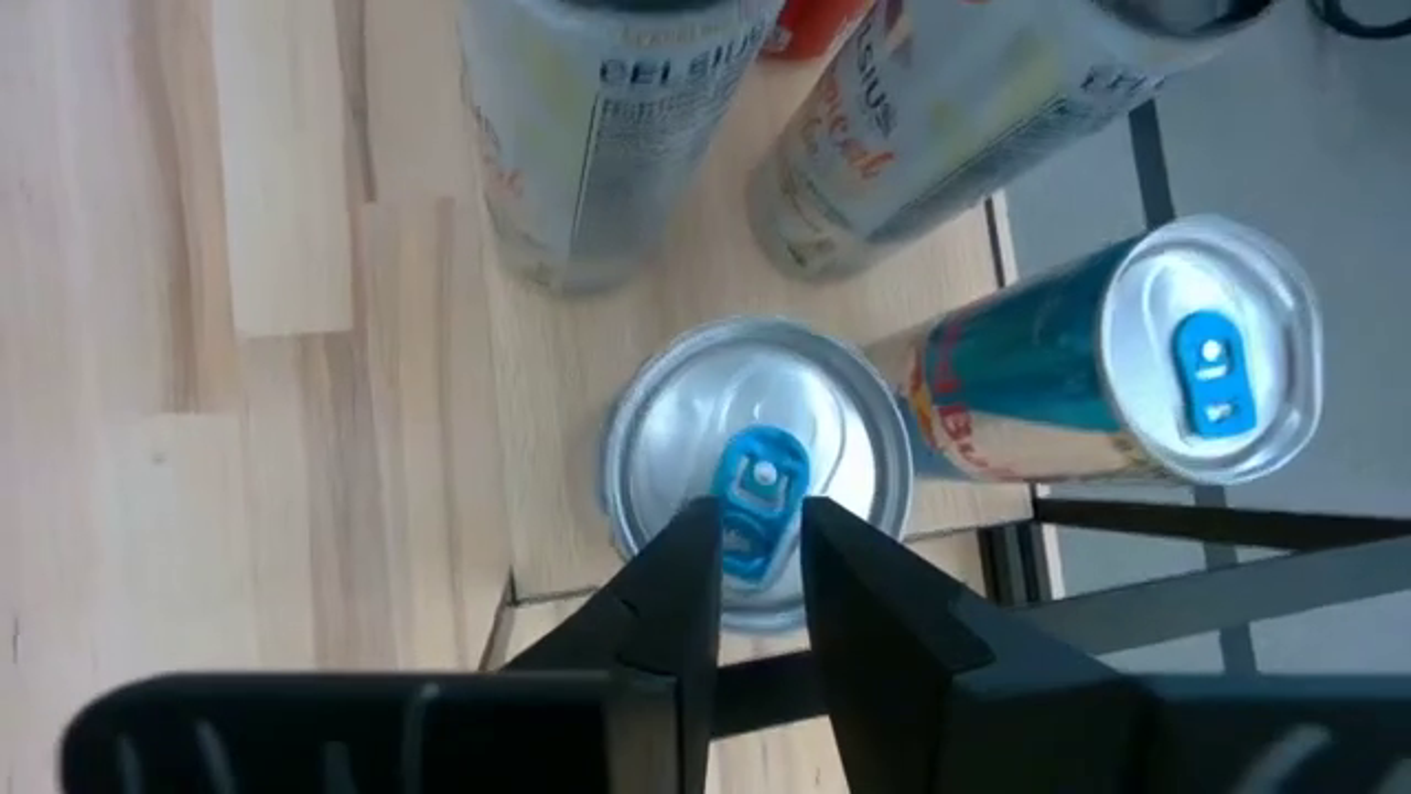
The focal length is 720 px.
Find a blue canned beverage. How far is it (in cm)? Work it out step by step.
Position in the image: (1129, 371)
Edges: (1066, 266), (1155, 480)
Size in pixels = sqrt((1155 - 1066)^2 + (480 - 266)^2) = 232 px
True size: about 4.6 cm
Depth = focal length * true size / size in pixels = 720 * 4.6 / 232 = 14.3 cm
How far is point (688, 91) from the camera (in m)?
0.115
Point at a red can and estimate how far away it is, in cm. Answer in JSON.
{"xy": [796, 40], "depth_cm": 25.3}
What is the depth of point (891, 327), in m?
0.269
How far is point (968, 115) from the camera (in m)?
0.147
